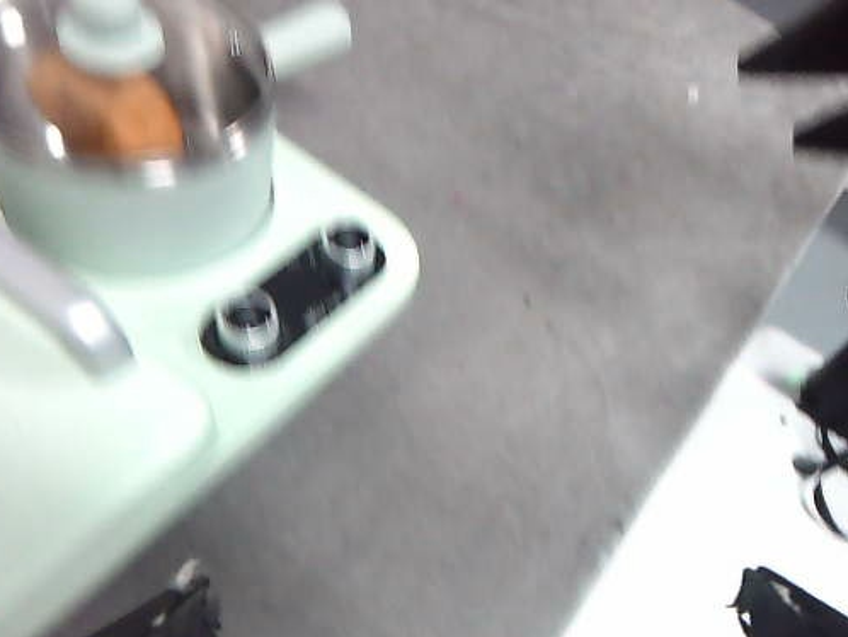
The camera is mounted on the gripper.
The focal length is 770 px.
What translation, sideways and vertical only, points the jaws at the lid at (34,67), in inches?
Translate 8.9 inches left and 3.8 inches up.
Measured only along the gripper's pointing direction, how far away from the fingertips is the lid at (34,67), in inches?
12.8 inches from the fingertips.
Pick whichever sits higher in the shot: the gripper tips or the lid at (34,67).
In the shot, the lid at (34,67) appears higher than the gripper tips.
